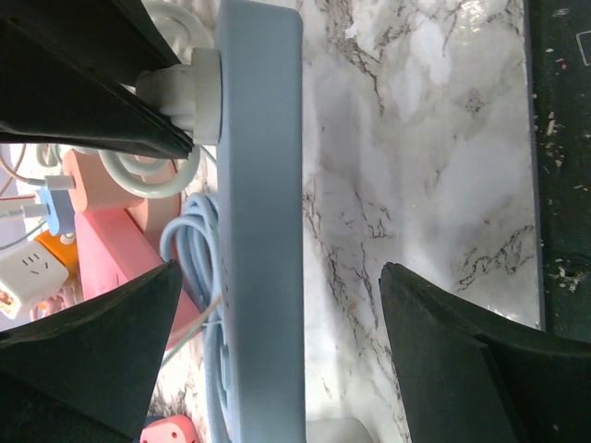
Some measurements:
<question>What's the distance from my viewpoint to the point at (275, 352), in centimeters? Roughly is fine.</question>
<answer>12 cm</answer>
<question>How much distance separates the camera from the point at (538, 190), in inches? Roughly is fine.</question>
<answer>6 in</answer>
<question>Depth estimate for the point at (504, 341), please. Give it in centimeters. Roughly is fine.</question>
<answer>7 cm</answer>
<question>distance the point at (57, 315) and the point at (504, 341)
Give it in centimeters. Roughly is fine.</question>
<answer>10 cm</answer>
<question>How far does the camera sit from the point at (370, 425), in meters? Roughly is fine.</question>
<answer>0.21 m</answer>
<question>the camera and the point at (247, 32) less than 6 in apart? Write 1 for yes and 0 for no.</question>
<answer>1</answer>
